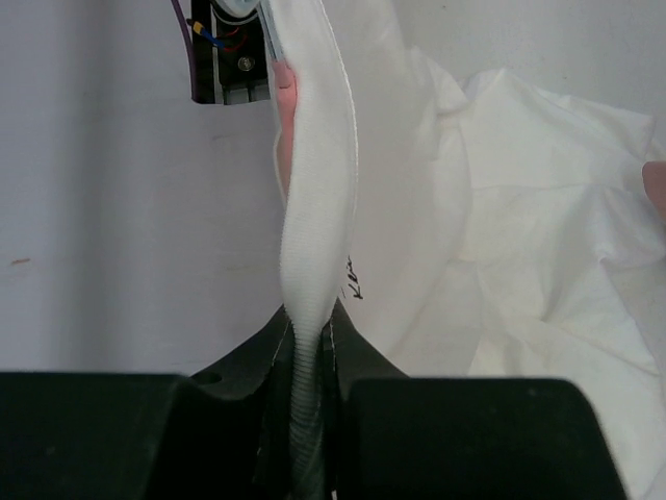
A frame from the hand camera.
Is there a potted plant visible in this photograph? No, there is none.
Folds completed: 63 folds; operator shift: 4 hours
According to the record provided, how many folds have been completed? 63 folds
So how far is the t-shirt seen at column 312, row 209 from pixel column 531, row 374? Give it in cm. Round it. 34 centimetres
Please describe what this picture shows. Two dark gripper fingers pinch a fold of white cloth above a pale surface, with more crumpled white cloth to the right and a black device with coloured wires near the top.
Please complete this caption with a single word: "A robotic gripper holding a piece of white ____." Fabric
